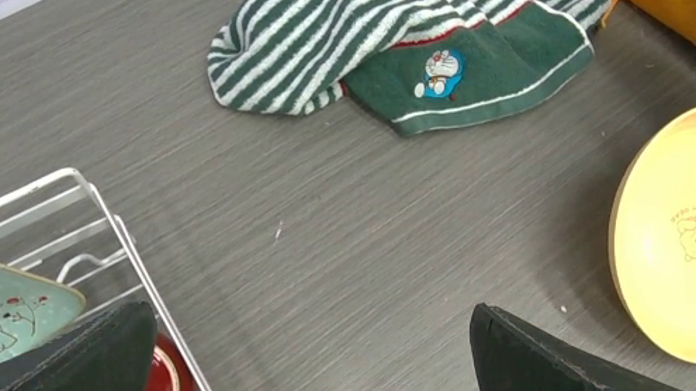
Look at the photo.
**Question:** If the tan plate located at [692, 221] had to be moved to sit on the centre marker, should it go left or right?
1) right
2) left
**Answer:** 2) left

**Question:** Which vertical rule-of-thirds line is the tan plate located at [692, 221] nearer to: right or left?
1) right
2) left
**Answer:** 1) right

